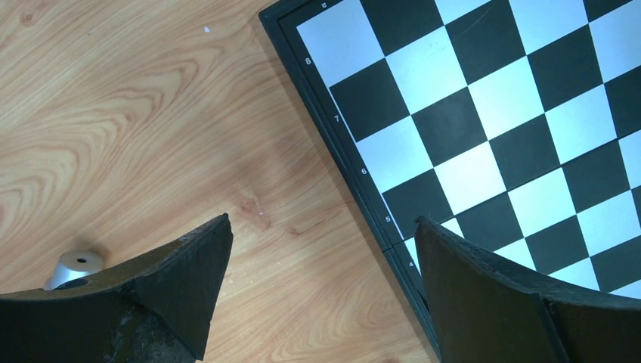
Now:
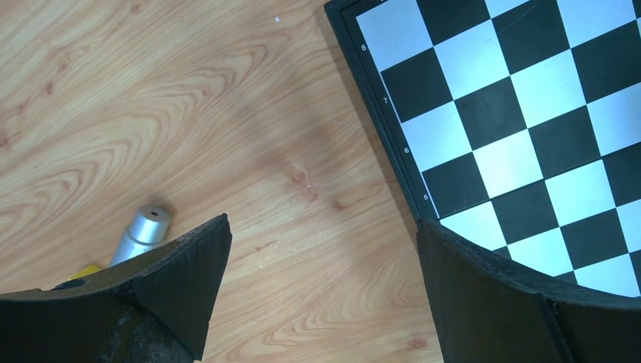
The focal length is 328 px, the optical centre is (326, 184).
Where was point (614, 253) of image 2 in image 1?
[576, 259]
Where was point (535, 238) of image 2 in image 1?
[501, 251]
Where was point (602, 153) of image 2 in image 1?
[561, 161]
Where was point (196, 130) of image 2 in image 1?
[123, 160]
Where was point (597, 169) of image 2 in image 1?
[557, 177]
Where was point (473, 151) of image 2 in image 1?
[434, 168]
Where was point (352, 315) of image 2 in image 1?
[320, 343]
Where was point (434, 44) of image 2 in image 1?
[385, 54]
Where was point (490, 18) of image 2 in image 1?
[444, 25]
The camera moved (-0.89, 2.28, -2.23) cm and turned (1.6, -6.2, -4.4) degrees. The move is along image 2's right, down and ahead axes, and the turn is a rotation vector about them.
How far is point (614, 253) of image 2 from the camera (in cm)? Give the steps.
Same point in image 1: (576, 259)
Lens distortion: small
Without the rotation = (576, 259) rotated by (-1.6, 6.2, 4.4) degrees = (632, 299)
Shift in y = 299 − 253 = 46 px
Pixels from centre = 299 − 184 = 115 px
Depth = (focal length × move down − pixels from centre × move ahead) / shift = (328 × 2.28 − 115 × (-2.23)) / 46 = (747.84 − (-256.45)) / 46 = 1004.29 / 46 = 21.8 cm
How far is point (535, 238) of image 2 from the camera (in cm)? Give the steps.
Same point in image 1: (501, 251)
Lens distortion: small
Without the rotation = (501, 251) rotated by (-1.6, 6.2, 4.4) degrees = (544, 281)
Shift in y = 281 − 238 = 43 px
Pixels from centre = 281 − 184 = 97 px
Depth = (focal length × move down − pixels from centre × move ahead) / shift = (328 × 2.28 − 97 × (-2.23)) / 43 = (747.84 − (-216.31)) / 43 = 964.15 / 43 = 22.4 cm
